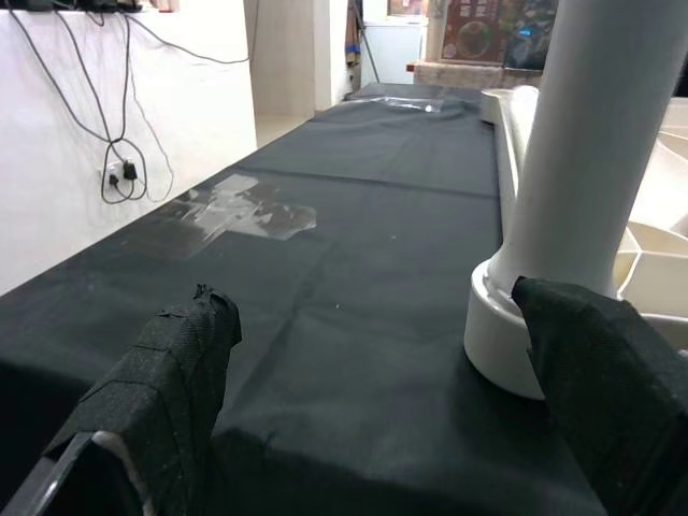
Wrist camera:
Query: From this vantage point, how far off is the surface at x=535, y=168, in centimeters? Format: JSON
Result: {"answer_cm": 15}
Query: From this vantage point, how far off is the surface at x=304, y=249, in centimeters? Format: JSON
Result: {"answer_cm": 28}
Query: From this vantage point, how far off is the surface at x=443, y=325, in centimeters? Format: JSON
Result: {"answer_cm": 21}
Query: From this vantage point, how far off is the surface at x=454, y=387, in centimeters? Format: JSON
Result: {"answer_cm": 18}
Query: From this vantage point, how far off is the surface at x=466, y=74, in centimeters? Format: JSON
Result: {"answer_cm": 114}
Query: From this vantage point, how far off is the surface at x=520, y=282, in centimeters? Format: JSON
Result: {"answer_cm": 11}
